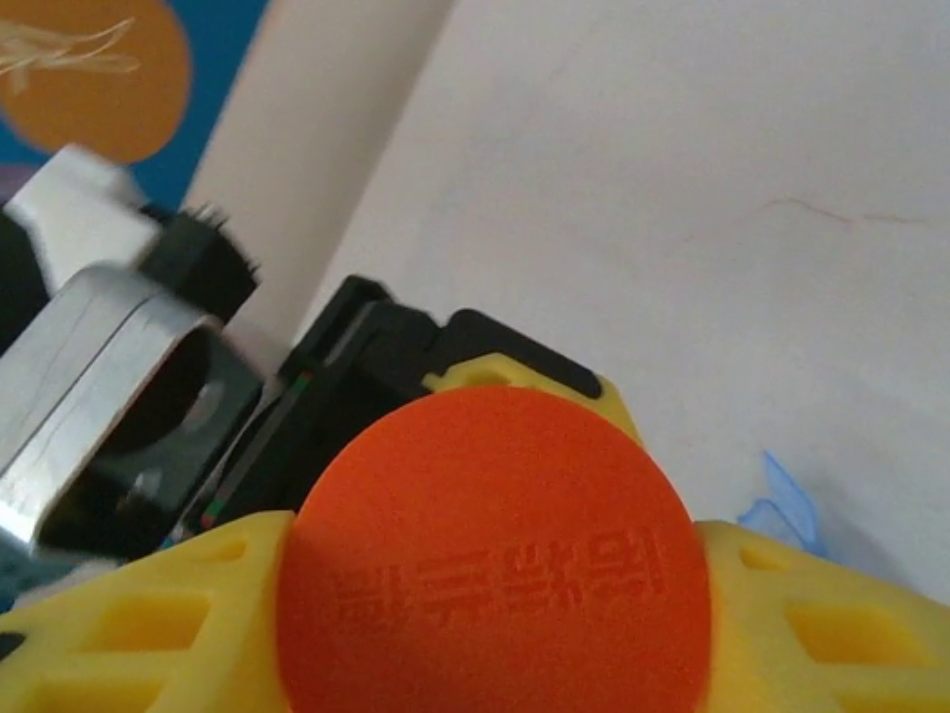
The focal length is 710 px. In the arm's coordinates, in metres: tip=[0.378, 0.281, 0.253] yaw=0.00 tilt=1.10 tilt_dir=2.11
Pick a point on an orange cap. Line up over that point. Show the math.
Orange cap: at (494, 570)
Where the gripper would land: (498, 558)
Error right in the image ≈ 0.012 m
Error up in the image ≈ -0.002 m
Image right, in the arm's axes = (cos(yaw), sin(yaw)) = (cos(0.00), sin(0.00)) = (1.000, 0.000)
Image up, in the arm's axes = (-sin(yaw), cos(yaw)) = (0.000, 1.000)
Move = error right × image right + error up × image up = 0.012 × (1.000, 0.000) + (-0.002) × (0.000, 1.000) = (0.012, -0.002) m
Target = tip + move = (0.378, 0.281) + (0.012, -0.002) = (0.390, 0.279) m
Distance to move = √(0.012² + (-0.002)²) = 0.012 m
Lined up before moving (within 0.02 m)? 0.012 < 0.02, so yes
